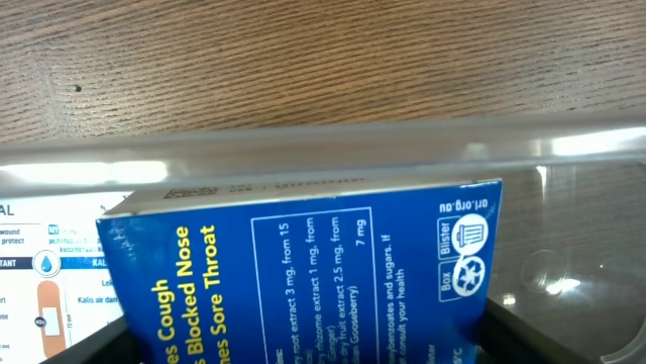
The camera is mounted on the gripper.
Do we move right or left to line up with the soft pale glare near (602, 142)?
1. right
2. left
1. right
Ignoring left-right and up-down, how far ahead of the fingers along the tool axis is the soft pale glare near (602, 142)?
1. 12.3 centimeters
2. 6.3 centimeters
2. 6.3 centimeters
